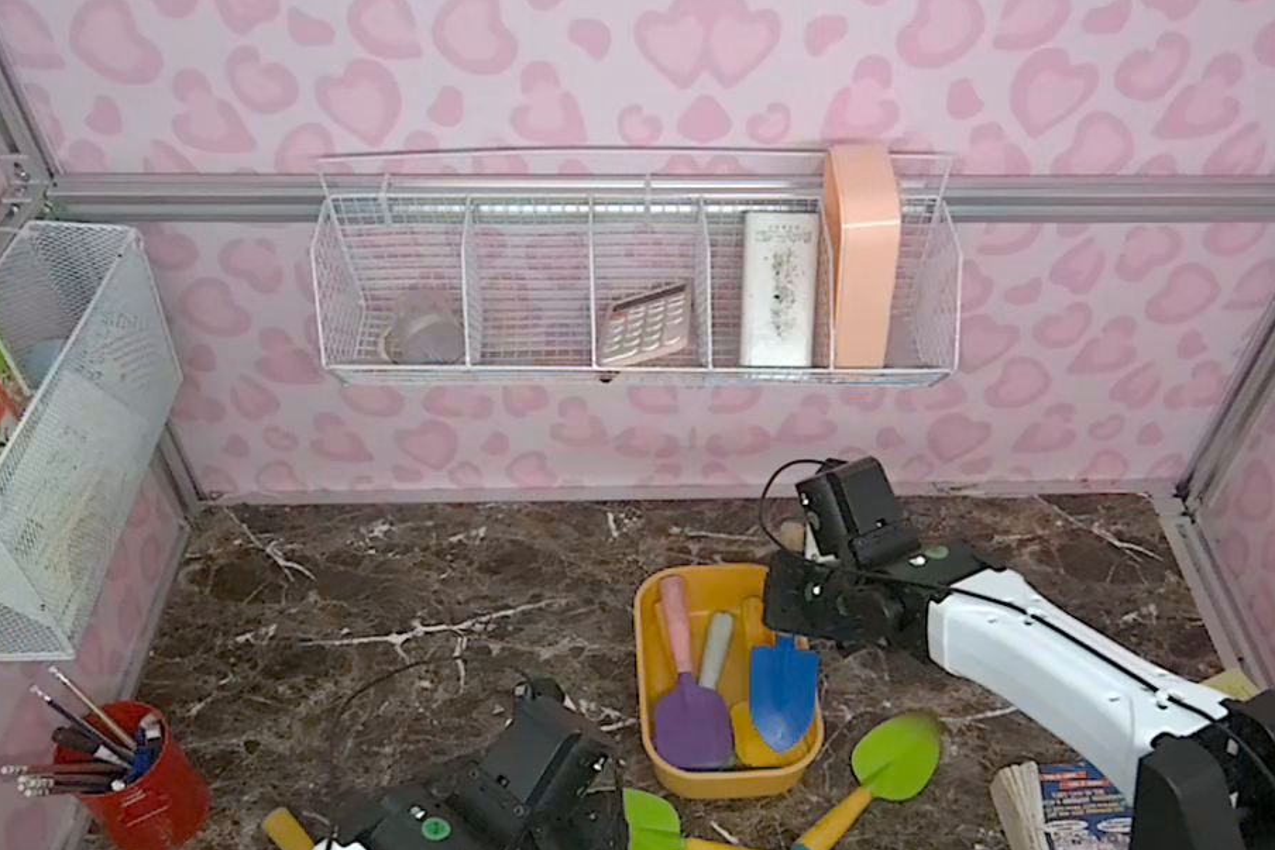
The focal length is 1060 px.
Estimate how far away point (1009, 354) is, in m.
1.133
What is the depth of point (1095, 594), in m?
1.139
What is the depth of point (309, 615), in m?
1.134
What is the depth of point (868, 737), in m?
1.013
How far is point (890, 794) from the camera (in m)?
0.981
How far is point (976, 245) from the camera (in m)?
1.038
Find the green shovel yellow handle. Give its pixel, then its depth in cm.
(894, 757), 101.3 cm
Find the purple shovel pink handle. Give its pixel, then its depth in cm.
(694, 728), 101.6 cm
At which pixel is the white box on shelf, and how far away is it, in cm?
(779, 250), 93.6 cm
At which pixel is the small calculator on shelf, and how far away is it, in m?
(653, 322), 0.960 m
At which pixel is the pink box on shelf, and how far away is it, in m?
(866, 206), 0.828 m
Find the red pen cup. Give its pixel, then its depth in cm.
(148, 794), 88.5 cm
